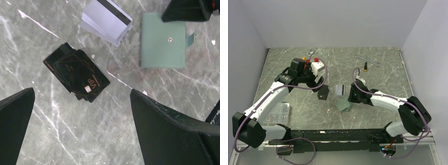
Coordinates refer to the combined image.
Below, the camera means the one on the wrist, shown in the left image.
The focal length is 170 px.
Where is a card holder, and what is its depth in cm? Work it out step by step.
Pixel: (162, 40)
Endpoints: (140, 39), (193, 41)
Span in pixels = sqrt((193 - 140)**2 + (41 - 39)**2) = 53 px
Real span ~ 10.6 cm
Distance from the camera = focal length * real span / span in pixels = 170 * 10.6 / 53 = 34.0 cm
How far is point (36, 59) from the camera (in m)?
0.334
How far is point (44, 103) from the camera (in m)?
0.331
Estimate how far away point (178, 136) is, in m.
0.071
